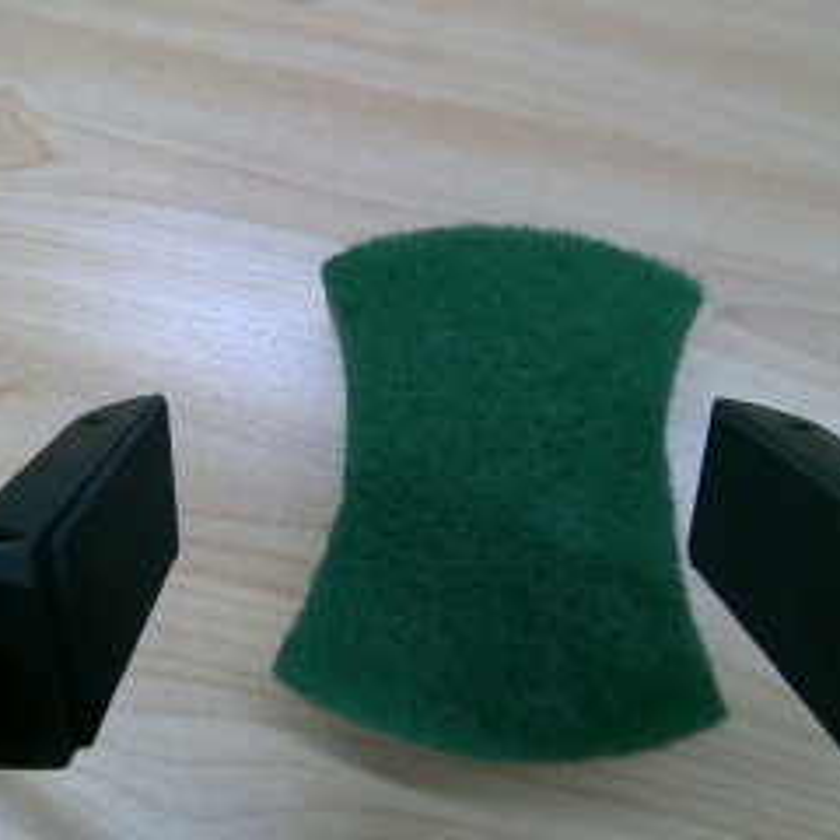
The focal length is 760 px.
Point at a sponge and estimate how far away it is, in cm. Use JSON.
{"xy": [495, 638], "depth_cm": 12.9}
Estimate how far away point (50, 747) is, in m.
0.069
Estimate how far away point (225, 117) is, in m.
0.198
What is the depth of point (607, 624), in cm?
12.9
